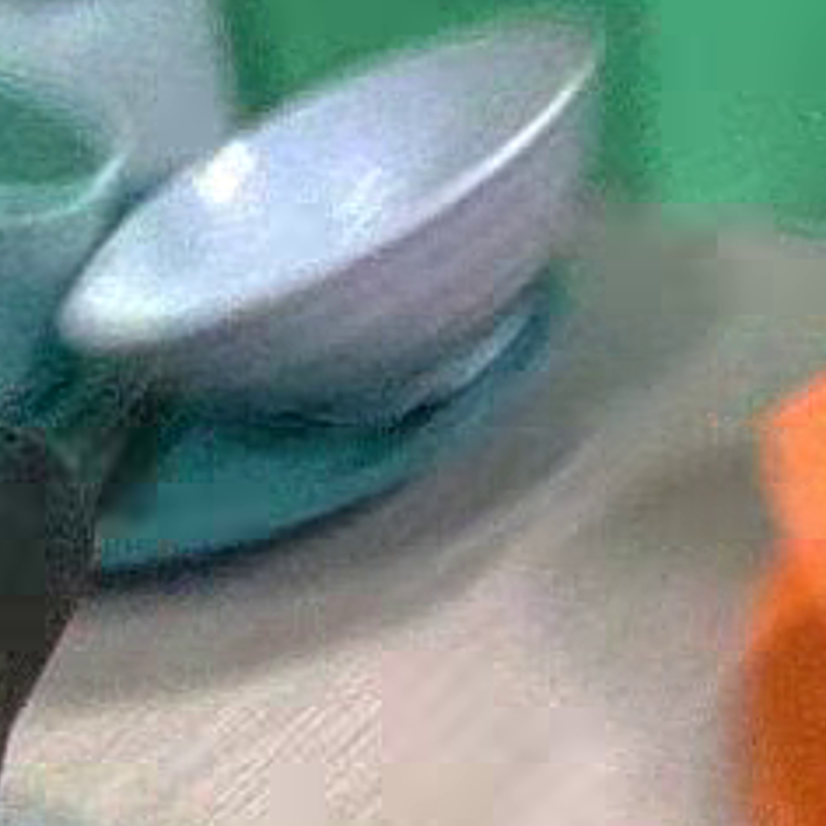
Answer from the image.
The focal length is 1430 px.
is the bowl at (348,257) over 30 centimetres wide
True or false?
false
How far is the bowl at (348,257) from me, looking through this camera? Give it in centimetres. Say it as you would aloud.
thirty-one centimetres
